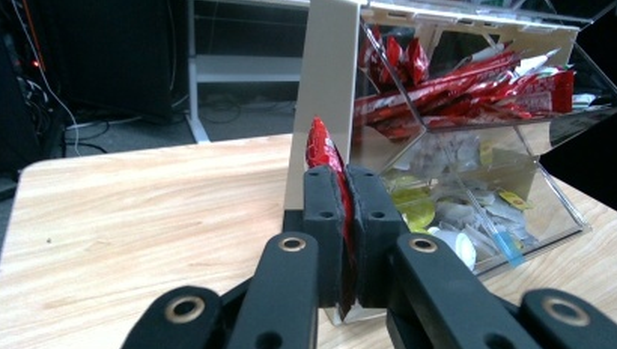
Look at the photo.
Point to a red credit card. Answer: not found
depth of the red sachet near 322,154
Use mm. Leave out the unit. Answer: 135
